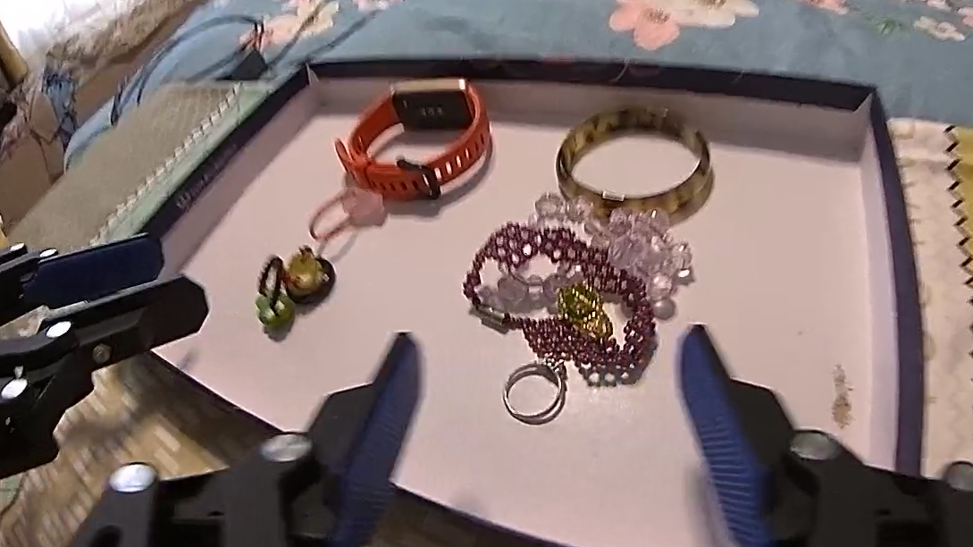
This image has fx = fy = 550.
Suppose the orange smartwatch doesn't move. Would the shallow white tray at pixel x=800, y=283 have to travel farther from the camera or closer to the camera to reach it? Answer: farther
Is the width of the orange smartwatch shorter than 10 cm? Answer yes or no. Answer: yes
Where the shallow white tray at pixel x=800, y=283 is the reference, is the orange smartwatch right or left of it in the photo? Answer: left
Down or up in the picture: which way must the shallow white tray at pixel x=800, y=283 go to end up at the orange smartwatch? Answer: up
